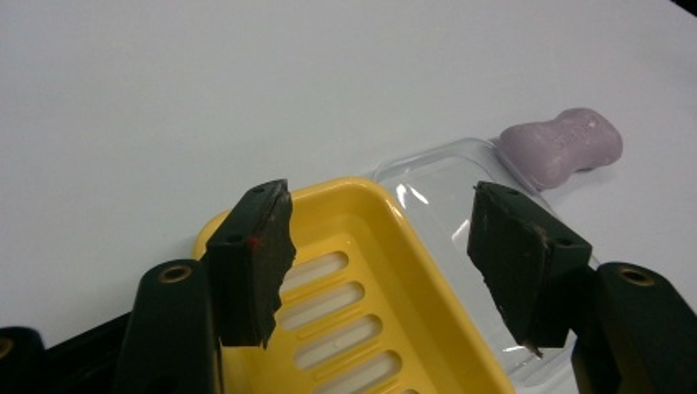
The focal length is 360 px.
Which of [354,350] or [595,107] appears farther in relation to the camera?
[595,107]

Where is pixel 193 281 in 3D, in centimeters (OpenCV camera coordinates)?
(-2.9, 1.6, 6.7)

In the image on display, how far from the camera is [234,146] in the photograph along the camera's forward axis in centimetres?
21.6

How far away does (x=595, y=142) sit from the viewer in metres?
0.237

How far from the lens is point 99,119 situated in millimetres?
210

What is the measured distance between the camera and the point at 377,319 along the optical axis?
0.544 ft

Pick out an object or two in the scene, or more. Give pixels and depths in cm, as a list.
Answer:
- lid [444,189]: 22.7 cm

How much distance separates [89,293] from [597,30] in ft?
1.741

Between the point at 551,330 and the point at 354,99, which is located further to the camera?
the point at 354,99

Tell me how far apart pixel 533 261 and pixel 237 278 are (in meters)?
0.062

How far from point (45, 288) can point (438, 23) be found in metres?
0.361

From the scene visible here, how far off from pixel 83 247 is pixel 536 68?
1.234ft

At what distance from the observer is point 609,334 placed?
0.202ft

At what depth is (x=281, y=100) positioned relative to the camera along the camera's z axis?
0.809 feet

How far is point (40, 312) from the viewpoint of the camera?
0.149 m

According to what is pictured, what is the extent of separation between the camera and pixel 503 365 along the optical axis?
6.72 inches

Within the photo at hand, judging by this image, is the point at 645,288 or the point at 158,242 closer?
the point at 645,288

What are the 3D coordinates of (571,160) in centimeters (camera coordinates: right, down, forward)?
(14.2, -2.4, 22.6)
